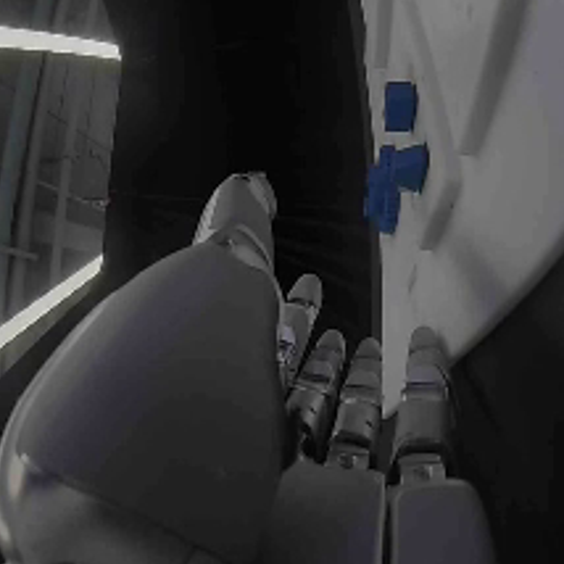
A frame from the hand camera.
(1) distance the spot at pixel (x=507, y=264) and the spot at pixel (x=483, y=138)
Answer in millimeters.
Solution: 36 millimeters.
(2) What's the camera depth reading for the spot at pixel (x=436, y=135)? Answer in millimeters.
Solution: 140 millimeters.
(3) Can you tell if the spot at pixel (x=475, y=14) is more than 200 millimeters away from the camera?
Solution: No.
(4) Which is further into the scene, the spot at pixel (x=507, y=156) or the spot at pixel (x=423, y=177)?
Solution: The spot at pixel (x=423, y=177).
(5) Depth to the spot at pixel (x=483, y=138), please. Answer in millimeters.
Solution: 109 millimeters.
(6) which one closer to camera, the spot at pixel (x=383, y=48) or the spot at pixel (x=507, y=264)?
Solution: The spot at pixel (x=507, y=264).
